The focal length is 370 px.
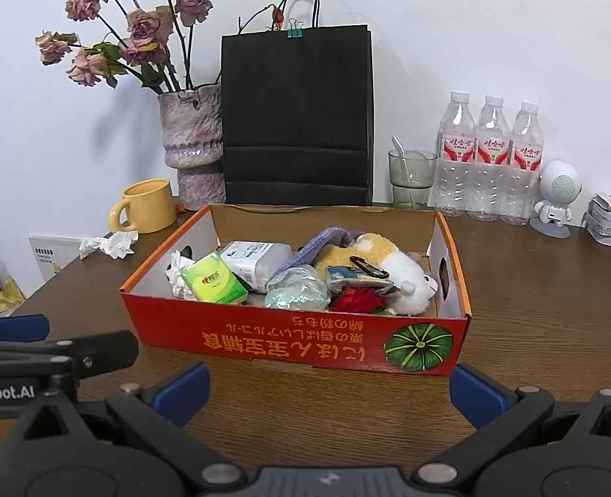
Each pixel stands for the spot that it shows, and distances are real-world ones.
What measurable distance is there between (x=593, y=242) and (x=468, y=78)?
1.264ft

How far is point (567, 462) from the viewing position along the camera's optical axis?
45 millimetres

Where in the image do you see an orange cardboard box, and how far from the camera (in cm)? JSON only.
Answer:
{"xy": [291, 345], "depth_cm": 32.2}

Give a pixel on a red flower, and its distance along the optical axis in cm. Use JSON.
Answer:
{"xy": [360, 300], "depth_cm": 35.2}

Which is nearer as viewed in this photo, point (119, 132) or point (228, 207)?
point (228, 207)

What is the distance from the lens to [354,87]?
0.523m

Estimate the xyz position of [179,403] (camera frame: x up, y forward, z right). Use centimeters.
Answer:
(-4.6, 10.0, -3.9)

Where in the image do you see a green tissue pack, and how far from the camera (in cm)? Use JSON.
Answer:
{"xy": [214, 285], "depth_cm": 39.3}

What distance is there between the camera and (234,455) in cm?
25.4

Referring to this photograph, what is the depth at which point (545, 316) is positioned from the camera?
37.3cm

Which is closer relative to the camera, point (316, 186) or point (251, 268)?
point (251, 268)

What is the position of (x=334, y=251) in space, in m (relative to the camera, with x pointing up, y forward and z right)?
(-0.003, 0.420, 0.033)

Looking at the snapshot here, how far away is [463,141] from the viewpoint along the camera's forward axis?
0.566 meters

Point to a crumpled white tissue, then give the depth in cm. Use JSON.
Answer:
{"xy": [110, 244], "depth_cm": 57.4}

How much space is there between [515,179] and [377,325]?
45.9cm

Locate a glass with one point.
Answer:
(412, 179)

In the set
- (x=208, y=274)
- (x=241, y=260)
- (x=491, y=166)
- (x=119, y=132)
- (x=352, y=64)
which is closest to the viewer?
(x=208, y=274)

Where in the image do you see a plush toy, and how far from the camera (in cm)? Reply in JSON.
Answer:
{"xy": [390, 263], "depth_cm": 39.9}

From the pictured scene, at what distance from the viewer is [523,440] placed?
0.203 ft

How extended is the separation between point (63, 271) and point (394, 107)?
2.158 feet

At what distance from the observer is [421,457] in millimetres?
240

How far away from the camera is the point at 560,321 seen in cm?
36.2

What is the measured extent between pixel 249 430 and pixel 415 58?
2.041 ft
